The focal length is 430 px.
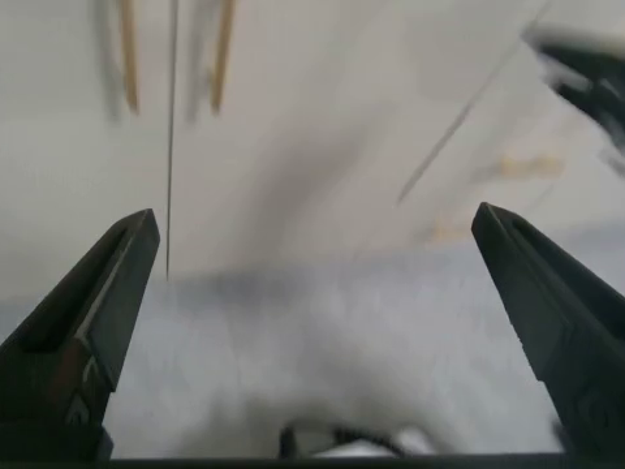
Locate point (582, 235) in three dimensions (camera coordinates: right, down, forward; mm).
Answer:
(804, 2, 1313)

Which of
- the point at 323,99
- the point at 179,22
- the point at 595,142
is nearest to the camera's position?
the point at 179,22

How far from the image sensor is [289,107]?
479 mm

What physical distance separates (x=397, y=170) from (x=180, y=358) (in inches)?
20.57

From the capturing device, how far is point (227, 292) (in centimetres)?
87.9

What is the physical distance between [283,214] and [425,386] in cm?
52.6

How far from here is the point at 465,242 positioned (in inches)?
45.53

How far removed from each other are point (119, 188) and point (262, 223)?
0.798 ft

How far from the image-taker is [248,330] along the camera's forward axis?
2.821 ft

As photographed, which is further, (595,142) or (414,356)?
(414,356)

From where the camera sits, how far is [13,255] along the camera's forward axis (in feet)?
1.806

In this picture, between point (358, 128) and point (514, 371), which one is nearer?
point (358, 128)

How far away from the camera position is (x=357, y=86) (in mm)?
485

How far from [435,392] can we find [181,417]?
1.753 ft

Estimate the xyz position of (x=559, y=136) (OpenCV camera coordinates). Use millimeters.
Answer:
(417, -166, 745)

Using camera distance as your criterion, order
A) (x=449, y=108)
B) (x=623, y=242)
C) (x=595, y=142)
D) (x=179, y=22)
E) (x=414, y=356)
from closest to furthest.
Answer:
(x=179, y=22) < (x=449, y=108) < (x=595, y=142) < (x=414, y=356) < (x=623, y=242)

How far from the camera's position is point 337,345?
90.9cm

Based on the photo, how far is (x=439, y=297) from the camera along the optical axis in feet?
3.449

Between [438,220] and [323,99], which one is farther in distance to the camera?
[438,220]

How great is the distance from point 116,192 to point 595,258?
132.7 centimetres

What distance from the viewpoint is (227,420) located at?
0.764m

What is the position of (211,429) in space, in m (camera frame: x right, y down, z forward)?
(-0.181, 0.349, 0.749)

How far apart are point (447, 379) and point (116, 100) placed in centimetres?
86.9
